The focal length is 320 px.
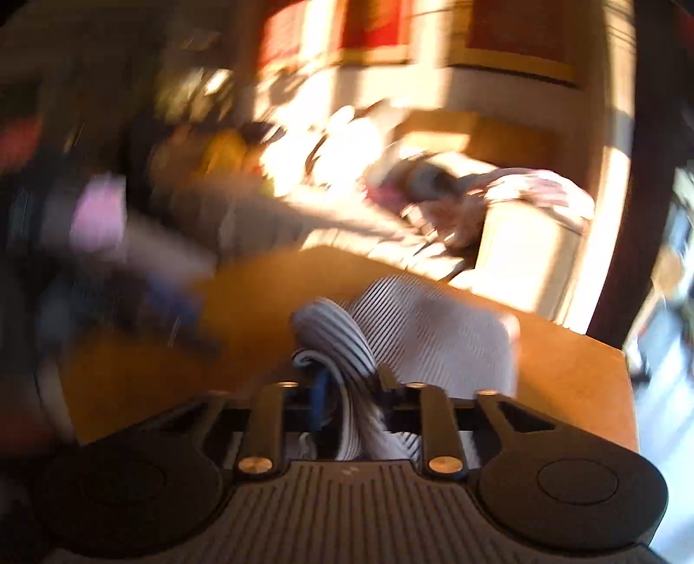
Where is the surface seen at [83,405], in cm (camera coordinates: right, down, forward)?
(-27.0, 11.1, 23.2)

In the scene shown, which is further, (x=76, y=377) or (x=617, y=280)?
(x=617, y=280)

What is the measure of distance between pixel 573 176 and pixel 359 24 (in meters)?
1.521

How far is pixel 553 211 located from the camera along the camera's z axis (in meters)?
0.704

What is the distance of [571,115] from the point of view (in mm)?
1058

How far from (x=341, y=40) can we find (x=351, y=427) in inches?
88.13

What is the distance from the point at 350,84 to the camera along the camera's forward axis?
1.694m

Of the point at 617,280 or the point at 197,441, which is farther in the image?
the point at 617,280

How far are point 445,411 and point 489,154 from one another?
158.8 centimetres

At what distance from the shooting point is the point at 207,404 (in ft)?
0.269

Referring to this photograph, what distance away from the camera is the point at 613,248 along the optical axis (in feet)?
2.823

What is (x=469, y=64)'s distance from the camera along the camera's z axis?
1252 millimetres

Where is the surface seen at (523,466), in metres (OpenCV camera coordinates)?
(0.034, 0.033, 0.050)

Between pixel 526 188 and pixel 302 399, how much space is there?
0.844 metres

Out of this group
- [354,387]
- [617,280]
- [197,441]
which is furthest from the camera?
[617,280]

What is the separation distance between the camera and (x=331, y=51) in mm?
1662

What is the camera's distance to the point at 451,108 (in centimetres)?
141.9

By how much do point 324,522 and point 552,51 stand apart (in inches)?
69.30

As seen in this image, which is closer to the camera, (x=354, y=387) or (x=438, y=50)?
(x=354, y=387)

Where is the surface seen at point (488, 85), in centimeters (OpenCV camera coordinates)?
(68.6, -104.2, 125.5)

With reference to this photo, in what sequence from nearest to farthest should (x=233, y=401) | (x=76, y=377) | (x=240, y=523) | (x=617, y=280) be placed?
1. (x=240, y=523)
2. (x=233, y=401)
3. (x=76, y=377)
4. (x=617, y=280)

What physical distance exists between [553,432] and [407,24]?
6.677 feet

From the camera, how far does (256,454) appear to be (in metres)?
0.059
